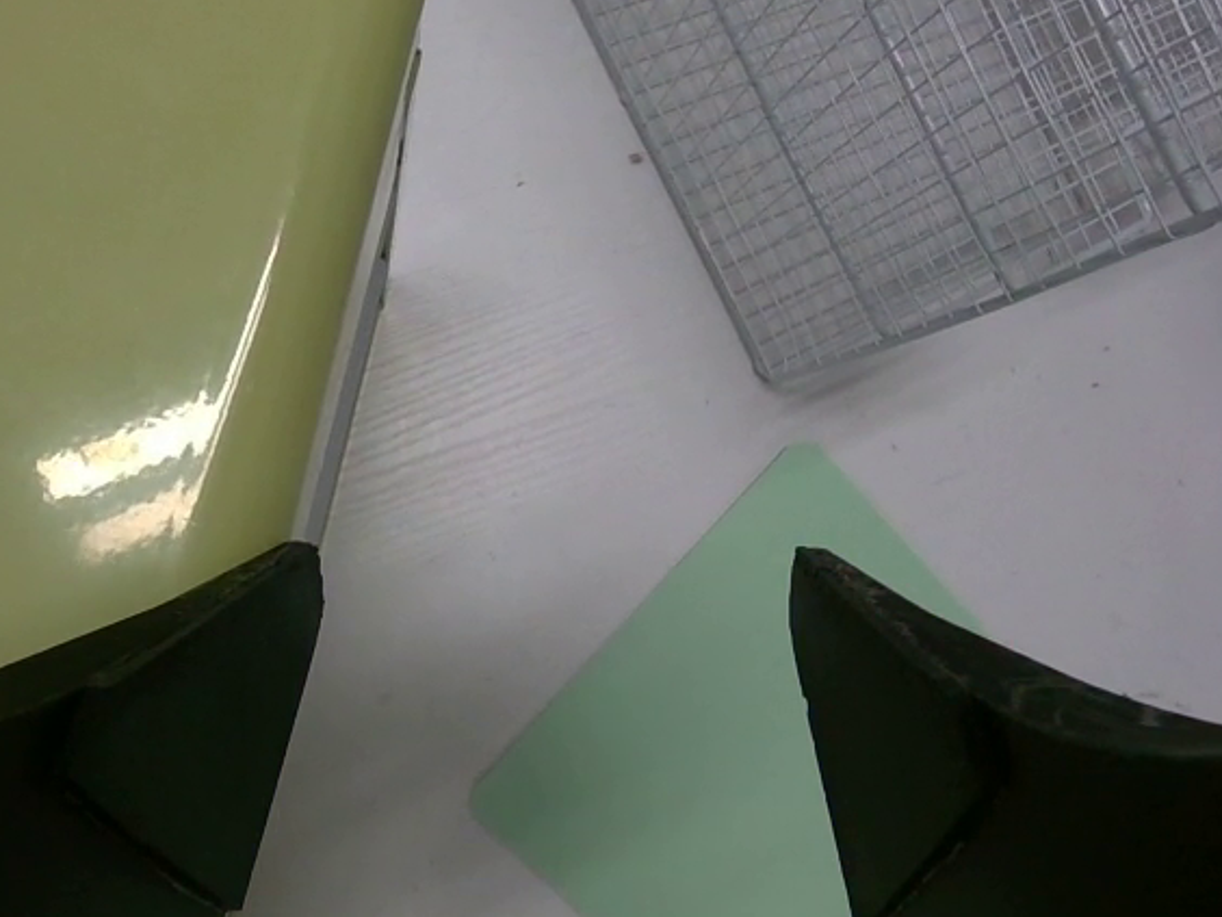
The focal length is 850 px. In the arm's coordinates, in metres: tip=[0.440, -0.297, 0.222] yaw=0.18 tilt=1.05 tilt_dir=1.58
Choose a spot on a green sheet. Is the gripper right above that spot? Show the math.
Green sheet: pixel (657, 792)
Where the gripper would land: (424, 577)
Offset right in the picture ≈ 0.100 m
Offset up in the picture ≈ -0.090 m
Picture right, in the arm's axes = (cos(yaw), sin(yaw)) = (cos(0.18), sin(0.18)) = (0.984, 0.179)
Picture up, in the arm's axes = (-sin(yaw), cos(yaw)) = (-0.179, 0.984)
Move = offset right · picture right + offset up · picture up = 0.100 · (0.984, 0.179) + (-0.090) · (-0.179, 0.984) = (0.115, -0.071) m
Target = tip + move = (0.440, -0.297) + (0.115, -0.071) = (0.555, -0.368) m
Distance to move = √(0.115² + (-0.071)²) = 0.135 m
Lined up (within 0.02 m)? 0.135 ≥ 0.02, so no
